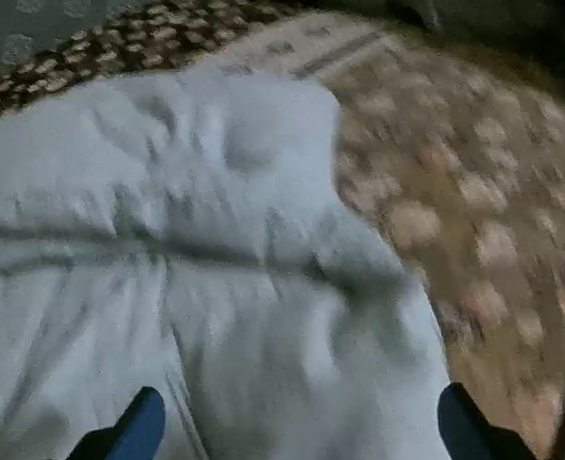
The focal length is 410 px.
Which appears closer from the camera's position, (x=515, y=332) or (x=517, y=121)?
(x=515, y=332)

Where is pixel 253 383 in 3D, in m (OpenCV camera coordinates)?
(-0.015, 0.076, 0.193)

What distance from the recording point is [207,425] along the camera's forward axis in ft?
0.587

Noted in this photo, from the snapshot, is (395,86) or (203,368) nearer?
(203,368)

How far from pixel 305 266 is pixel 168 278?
0.279ft

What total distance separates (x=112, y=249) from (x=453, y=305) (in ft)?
0.795

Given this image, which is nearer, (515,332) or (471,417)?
(471,417)

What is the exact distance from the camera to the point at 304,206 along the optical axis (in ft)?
0.832

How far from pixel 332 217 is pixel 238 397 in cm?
12.7

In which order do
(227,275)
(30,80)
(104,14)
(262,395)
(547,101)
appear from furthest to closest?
(104,14) → (30,80) → (547,101) → (227,275) → (262,395)

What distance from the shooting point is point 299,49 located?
24.61 inches

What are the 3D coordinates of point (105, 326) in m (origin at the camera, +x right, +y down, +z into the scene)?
(-0.103, 0.053, 0.218)

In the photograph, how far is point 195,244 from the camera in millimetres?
255

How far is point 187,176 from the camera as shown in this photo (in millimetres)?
247

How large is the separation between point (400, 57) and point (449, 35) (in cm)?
19.5

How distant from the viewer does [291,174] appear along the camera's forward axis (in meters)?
0.262

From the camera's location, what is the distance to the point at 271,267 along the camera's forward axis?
0.835 feet

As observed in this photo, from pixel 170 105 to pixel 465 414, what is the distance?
27.6 cm

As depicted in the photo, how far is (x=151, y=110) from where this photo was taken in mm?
286

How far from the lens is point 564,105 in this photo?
0.494 meters

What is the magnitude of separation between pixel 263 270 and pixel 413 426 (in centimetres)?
13.3

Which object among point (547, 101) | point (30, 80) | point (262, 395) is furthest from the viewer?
point (30, 80)

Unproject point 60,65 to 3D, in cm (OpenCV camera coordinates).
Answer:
(-45.5, -34.9, 70.7)
